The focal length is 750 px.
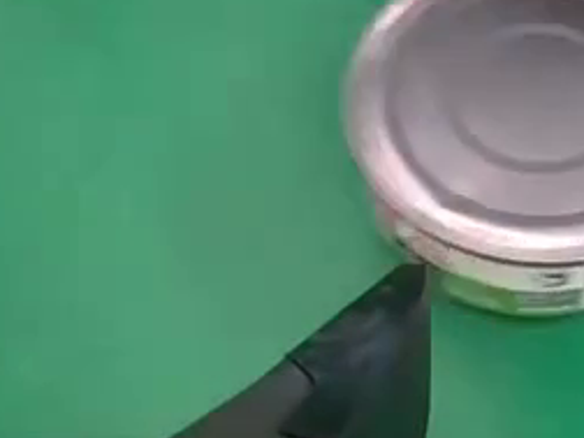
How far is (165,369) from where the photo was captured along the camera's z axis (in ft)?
0.601

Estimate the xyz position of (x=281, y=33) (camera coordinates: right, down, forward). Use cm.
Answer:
(-0.2, -5.5, 22.7)

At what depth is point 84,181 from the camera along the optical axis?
21.3 cm

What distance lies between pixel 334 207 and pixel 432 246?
0.047 m

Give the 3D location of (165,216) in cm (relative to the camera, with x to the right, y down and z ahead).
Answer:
(-3.0, -0.1, 20.3)

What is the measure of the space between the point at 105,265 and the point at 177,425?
4.6 cm

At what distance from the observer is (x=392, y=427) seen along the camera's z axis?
7.6 centimetres

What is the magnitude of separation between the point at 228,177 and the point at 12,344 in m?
0.062

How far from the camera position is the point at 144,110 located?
0.727ft

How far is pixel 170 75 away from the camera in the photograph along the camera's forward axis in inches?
8.91

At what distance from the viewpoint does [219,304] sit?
18.8 centimetres

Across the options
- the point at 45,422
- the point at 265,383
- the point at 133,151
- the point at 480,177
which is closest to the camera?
the point at 265,383

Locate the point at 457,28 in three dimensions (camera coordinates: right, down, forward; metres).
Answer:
(0.037, -0.043, 0.163)

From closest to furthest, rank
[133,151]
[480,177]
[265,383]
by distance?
[265,383] < [480,177] < [133,151]

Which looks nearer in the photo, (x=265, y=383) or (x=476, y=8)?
(x=265, y=383)

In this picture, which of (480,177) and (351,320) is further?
(480,177)

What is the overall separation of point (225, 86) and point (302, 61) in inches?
0.89

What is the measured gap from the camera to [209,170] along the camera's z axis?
208 mm

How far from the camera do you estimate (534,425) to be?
6.26 inches

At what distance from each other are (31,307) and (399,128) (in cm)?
10.0

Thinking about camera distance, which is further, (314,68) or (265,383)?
(314,68)

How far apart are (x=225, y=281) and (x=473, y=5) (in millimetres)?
88

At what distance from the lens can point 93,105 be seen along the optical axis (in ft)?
0.739
